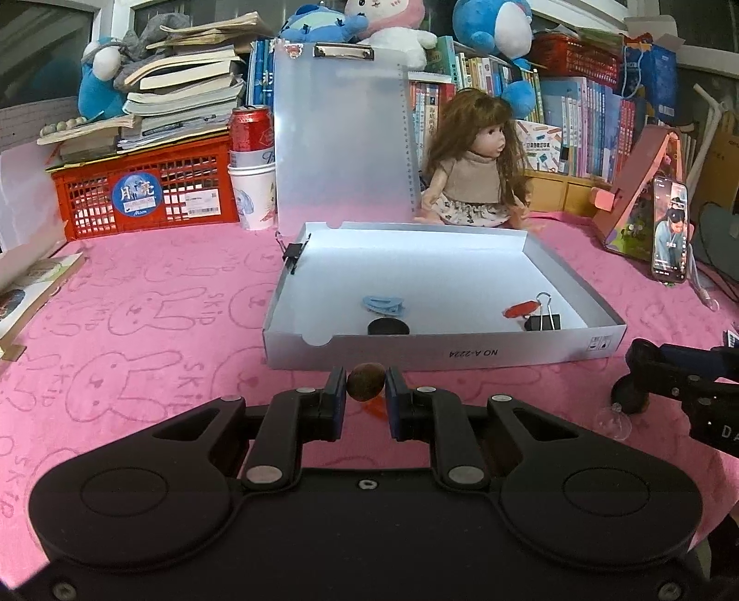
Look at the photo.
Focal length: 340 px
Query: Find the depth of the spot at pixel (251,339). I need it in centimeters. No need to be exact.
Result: ~27 centimetres.
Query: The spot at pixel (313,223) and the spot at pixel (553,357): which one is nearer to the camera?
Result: The spot at pixel (553,357).
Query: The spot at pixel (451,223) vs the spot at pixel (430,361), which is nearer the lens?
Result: The spot at pixel (430,361).
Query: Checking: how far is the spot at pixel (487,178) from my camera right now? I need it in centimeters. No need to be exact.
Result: ~51 centimetres.
